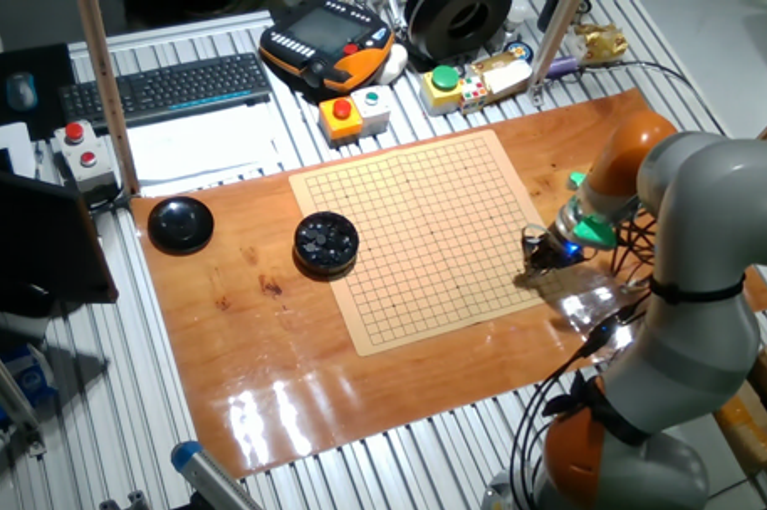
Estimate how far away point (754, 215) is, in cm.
80.0
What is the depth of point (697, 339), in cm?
87.5
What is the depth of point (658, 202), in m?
1.019
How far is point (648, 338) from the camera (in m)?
0.925
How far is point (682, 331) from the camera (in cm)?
88.3
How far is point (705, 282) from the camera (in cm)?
84.6
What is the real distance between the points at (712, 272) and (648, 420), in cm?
20.0
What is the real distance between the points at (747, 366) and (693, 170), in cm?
24.4
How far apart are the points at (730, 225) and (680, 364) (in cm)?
17.7
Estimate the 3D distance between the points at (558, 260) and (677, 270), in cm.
61.8
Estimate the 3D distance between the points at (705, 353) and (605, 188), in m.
0.442
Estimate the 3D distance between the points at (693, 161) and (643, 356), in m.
0.239
